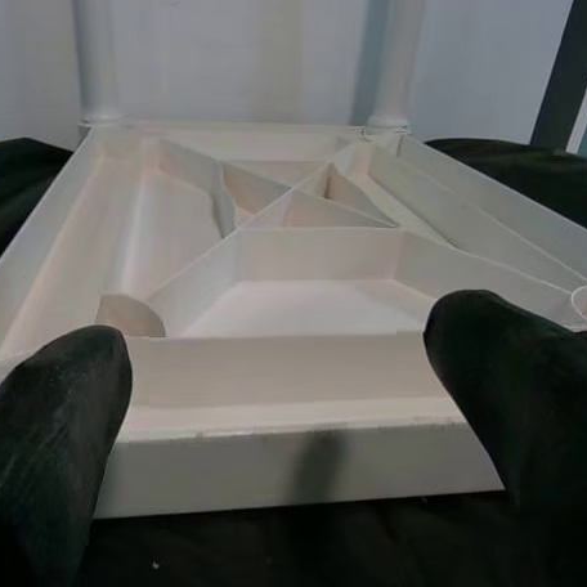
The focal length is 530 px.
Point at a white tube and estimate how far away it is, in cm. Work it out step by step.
Pixel: (404, 21)
Opposite edges: (383, 45), (416, 50)
Size in the image = sqrt((416 - 383)**2 + (50 - 45)**2) = 33 px
Real size ~ 3.6 cm
Depth = focal length * real size / size in the image = 530 * 3.6 / 33 = 57.8 cm
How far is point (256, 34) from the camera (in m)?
0.58
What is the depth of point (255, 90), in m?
0.61
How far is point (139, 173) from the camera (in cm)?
50.5
